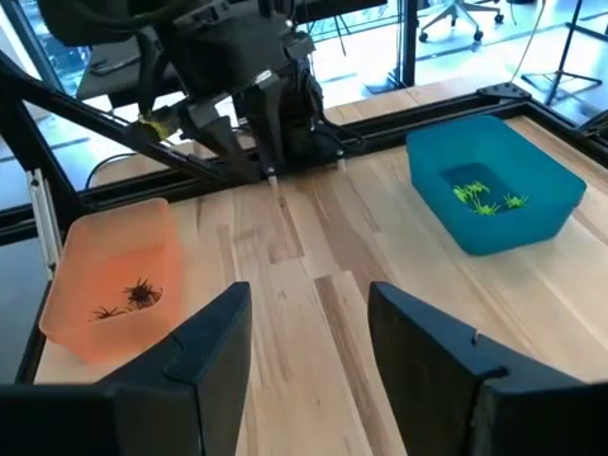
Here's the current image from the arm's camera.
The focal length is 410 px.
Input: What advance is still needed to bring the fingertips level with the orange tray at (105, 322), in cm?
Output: 23.9 centimetres
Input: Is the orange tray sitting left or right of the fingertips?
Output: left
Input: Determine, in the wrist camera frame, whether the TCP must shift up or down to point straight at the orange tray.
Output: down
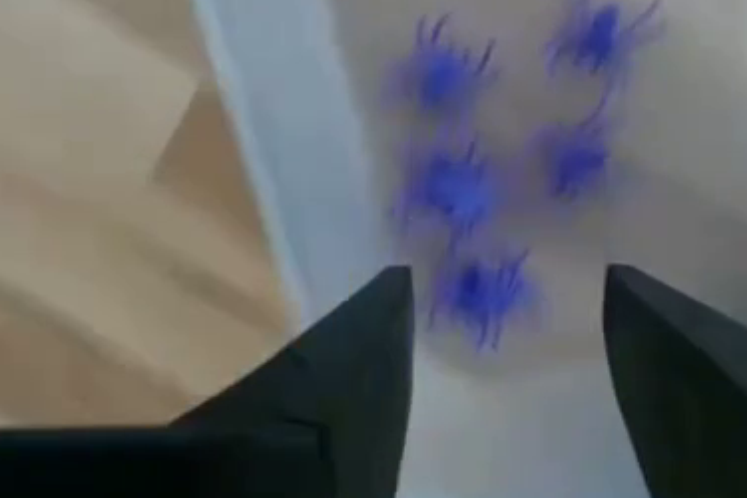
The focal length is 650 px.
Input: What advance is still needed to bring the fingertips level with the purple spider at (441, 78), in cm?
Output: 8.1 centimetres
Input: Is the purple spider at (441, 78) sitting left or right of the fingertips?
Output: left
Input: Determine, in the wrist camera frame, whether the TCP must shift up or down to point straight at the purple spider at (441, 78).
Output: up
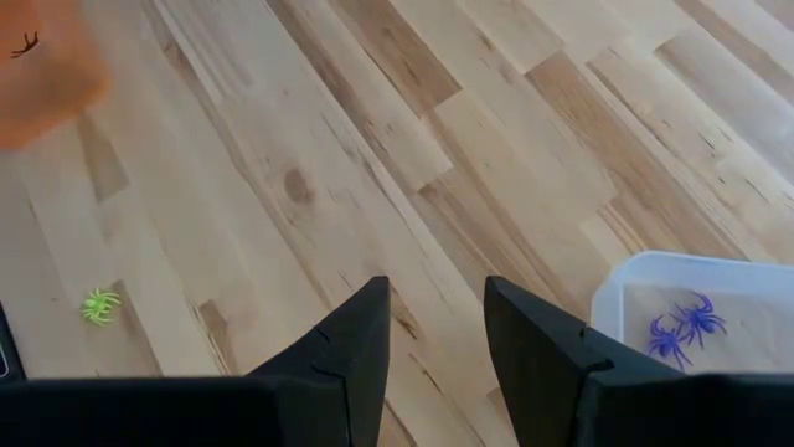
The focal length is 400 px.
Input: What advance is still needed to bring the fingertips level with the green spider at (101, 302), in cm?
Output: 17.3 centimetres
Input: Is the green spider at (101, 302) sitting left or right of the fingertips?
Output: left
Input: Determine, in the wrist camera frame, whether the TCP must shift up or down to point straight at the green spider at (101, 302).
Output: down
